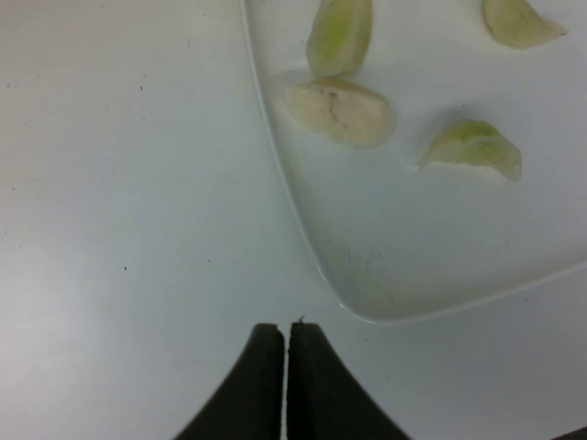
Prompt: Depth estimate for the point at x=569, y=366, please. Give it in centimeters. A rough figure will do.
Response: The depth is 34 centimeters.

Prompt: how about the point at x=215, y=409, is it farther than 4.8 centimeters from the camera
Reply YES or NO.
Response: YES

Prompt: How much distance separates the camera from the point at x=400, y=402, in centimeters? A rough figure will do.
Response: That's 31 centimeters.

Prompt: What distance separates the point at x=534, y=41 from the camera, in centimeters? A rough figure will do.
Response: Depth: 32 centimeters.

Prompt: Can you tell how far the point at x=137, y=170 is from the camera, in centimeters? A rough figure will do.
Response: The point at x=137, y=170 sits about 28 centimeters away.

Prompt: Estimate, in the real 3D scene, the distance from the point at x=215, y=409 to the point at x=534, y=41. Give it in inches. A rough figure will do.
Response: My estimate is 12 inches.

